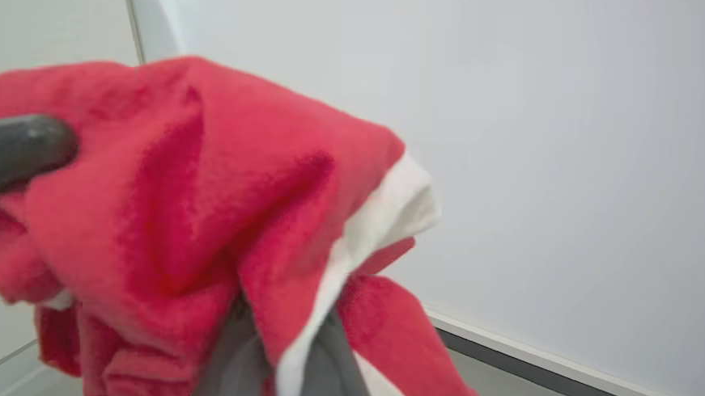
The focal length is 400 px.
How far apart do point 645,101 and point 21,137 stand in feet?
2.00

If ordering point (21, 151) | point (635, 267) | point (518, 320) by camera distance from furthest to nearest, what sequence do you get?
point (518, 320) → point (635, 267) → point (21, 151)

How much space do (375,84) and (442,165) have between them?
0.17m

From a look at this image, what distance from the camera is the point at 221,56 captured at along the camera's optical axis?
0.85 metres

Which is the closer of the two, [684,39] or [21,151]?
[21,151]

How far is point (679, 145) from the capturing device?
0.52 meters

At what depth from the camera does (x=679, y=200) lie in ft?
1.75

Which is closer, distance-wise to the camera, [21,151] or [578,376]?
[21,151]

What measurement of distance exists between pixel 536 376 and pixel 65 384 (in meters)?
0.87

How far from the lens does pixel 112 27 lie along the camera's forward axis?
68.9 centimetres

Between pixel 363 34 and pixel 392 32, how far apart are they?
0.05 metres

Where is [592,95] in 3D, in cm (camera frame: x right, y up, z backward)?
(29.2, 12.4, -54.2)

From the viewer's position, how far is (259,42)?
2.561 ft

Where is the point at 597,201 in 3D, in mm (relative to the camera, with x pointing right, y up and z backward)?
(326, -7, -583)

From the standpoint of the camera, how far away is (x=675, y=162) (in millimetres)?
523

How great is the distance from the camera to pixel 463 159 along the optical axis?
65.8 cm

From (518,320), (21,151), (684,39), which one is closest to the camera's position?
(21,151)

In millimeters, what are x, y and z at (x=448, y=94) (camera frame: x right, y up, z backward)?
(139, 153, -633)

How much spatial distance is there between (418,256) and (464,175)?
0.604 feet

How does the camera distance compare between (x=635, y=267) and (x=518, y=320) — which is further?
(x=518, y=320)

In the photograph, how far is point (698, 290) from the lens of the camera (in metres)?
0.56

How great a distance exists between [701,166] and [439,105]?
321 millimetres

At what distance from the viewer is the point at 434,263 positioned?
0.76 m
